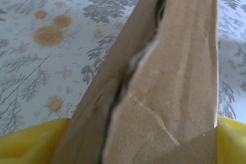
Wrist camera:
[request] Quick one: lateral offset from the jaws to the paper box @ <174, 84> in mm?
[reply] 17 mm to the right.
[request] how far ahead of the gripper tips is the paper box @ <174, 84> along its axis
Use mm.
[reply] Roughly 8 mm.
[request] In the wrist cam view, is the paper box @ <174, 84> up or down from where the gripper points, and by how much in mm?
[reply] 18 mm up.
